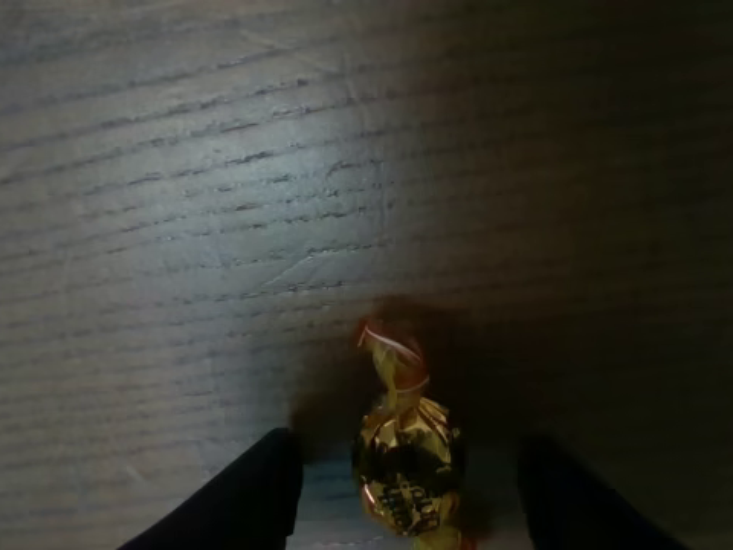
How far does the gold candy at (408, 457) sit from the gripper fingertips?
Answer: ~1.7 centimeters
